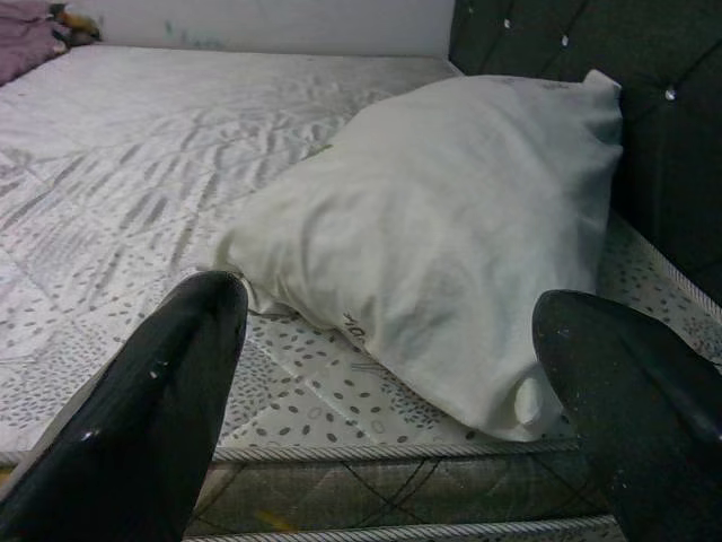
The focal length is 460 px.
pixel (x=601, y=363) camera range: 77 millimeters
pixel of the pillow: (x=451, y=237)
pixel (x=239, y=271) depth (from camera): 446 millimeters
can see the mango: No
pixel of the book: Book not found
